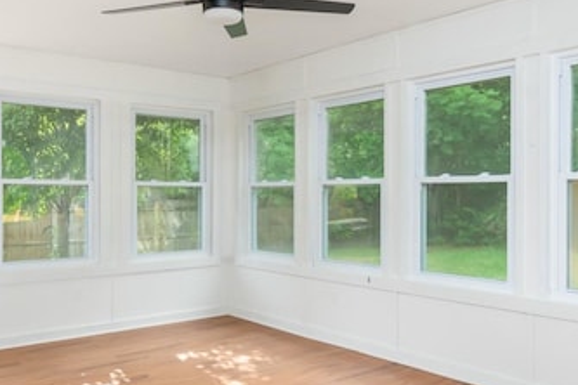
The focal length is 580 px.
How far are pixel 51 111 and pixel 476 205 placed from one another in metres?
3.90

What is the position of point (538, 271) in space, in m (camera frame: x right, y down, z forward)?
(1.64, 0.52, 3.73)

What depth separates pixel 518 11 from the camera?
3855mm

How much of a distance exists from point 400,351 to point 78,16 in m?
3.52

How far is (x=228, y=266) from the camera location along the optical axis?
6.46m

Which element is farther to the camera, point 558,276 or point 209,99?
point 209,99

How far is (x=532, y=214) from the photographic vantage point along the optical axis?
3.78 meters

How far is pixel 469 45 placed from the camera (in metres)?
4.13

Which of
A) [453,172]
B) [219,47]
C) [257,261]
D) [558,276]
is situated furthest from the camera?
[257,261]

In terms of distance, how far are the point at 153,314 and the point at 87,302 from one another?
689 millimetres

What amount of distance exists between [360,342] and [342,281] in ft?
1.79

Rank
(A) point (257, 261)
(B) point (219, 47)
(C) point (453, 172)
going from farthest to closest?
(A) point (257, 261) → (B) point (219, 47) → (C) point (453, 172)

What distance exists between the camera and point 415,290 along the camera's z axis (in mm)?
4476

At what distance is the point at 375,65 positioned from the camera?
4836mm

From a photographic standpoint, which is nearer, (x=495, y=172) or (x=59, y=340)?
(x=495, y=172)

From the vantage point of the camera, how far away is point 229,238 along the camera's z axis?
6.47 meters

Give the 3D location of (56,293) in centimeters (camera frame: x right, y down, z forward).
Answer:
(-214, 94, 537)

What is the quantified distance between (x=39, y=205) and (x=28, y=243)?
0.36m

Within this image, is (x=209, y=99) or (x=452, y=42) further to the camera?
(x=209, y=99)

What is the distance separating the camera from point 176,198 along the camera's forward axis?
6245 mm

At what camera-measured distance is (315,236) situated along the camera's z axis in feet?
18.0

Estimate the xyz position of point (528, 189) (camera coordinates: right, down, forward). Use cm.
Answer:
(159, -1, 380)

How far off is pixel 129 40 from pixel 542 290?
374cm
